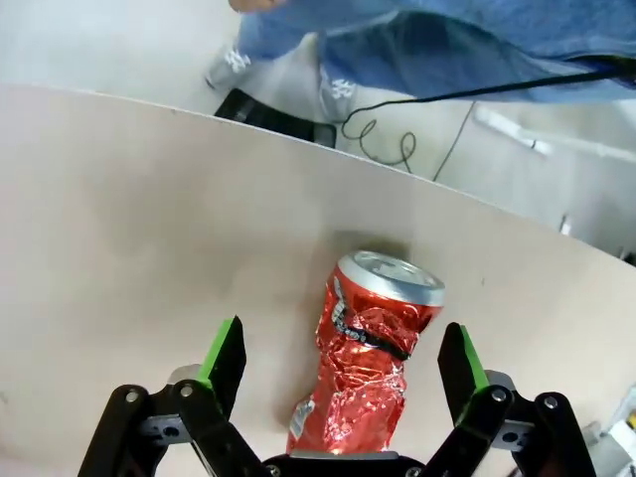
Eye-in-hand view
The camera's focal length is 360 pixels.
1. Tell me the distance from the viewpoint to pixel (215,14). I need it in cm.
79.3 cm
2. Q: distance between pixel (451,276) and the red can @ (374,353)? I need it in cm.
8.1 cm
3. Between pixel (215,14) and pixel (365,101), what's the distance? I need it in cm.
49.7 cm
